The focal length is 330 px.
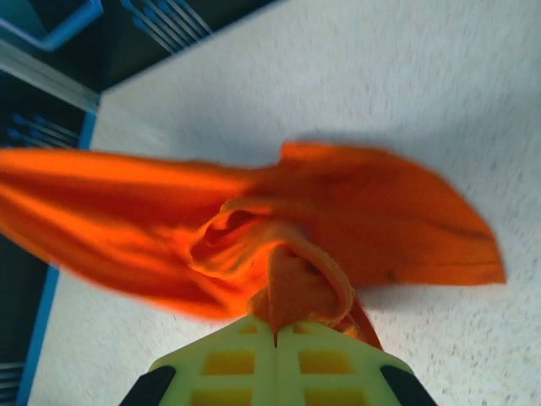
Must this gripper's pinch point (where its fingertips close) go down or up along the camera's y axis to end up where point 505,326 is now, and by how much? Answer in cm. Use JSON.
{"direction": "down", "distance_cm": 6.4}

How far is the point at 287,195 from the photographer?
37.1 cm

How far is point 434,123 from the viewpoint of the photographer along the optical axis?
0.350 m

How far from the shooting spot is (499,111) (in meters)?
0.318

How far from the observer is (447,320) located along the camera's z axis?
0.294 m

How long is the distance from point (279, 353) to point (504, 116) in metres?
0.352

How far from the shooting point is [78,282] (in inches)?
25.72

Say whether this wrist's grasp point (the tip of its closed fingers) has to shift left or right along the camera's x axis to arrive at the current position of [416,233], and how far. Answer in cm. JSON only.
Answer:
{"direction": "right", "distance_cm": 13.7}

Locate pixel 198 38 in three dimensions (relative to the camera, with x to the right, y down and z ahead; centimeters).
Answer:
(-14.7, -33.5, 65.6)

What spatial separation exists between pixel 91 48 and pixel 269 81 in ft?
1.505

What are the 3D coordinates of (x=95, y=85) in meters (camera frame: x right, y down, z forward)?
(-0.447, -0.305, 0.830)

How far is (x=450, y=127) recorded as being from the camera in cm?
33.9

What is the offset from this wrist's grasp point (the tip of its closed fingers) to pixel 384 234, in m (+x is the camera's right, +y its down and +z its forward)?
(0.110, -0.006, 0.235)

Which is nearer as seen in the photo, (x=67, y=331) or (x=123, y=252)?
(x=123, y=252)

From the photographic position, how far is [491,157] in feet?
1.018

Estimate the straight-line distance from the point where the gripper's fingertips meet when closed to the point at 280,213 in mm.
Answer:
254

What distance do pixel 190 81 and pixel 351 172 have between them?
411mm

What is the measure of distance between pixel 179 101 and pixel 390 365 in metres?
0.643

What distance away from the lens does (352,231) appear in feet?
1.116

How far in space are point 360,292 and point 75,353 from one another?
54.1 centimetres

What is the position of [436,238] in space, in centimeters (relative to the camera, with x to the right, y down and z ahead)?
(15.4, 3.0, 30.8)

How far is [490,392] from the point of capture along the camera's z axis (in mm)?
265

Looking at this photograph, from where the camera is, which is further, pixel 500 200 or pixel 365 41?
pixel 365 41

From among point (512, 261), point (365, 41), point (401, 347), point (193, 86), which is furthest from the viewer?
point (193, 86)

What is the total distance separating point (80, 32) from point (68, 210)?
1.778ft

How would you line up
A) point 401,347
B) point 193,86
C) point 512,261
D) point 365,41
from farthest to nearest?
point 193,86 > point 365,41 > point 401,347 > point 512,261
